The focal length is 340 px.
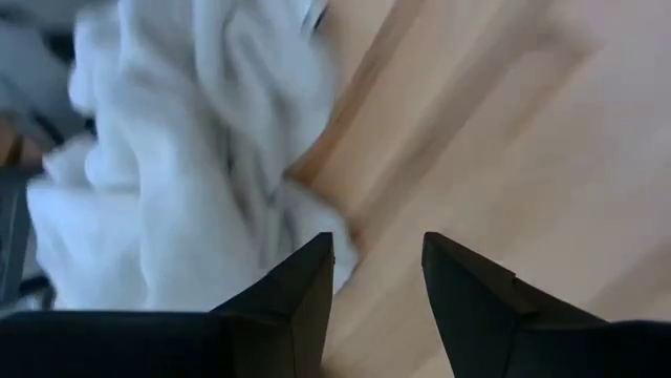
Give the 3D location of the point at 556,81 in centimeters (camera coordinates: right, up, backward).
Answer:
(9.6, 4.9, -14.8)

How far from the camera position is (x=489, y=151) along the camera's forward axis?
0.164 meters

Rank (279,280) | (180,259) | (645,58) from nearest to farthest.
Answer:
1. (279,280)
2. (645,58)
3. (180,259)

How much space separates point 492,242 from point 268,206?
0.121 meters

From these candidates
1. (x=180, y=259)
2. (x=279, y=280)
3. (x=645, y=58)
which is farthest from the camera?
(x=180, y=259)

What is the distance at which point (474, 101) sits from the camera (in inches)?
6.40

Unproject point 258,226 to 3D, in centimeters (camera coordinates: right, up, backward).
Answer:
(-4.5, -1.9, -19.1)

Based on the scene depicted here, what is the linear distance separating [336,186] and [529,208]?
0.102 m

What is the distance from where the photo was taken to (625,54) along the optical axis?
136mm

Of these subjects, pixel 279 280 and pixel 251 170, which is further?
pixel 251 170

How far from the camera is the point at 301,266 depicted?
8.0 centimetres

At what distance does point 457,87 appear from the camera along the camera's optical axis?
0.540 ft

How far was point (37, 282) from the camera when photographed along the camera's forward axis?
0.317 metres

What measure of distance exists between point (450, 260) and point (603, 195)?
11.1cm

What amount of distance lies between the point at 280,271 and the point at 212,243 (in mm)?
114

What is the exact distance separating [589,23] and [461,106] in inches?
2.30

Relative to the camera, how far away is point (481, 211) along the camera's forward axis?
0.170 m

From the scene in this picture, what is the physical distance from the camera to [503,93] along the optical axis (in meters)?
0.157

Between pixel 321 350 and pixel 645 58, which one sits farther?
pixel 645 58

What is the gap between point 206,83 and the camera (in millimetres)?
189

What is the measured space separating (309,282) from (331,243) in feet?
0.092

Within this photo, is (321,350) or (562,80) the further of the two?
(562,80)

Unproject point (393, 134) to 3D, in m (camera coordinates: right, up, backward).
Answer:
(0.030, 0.031, -0.182)
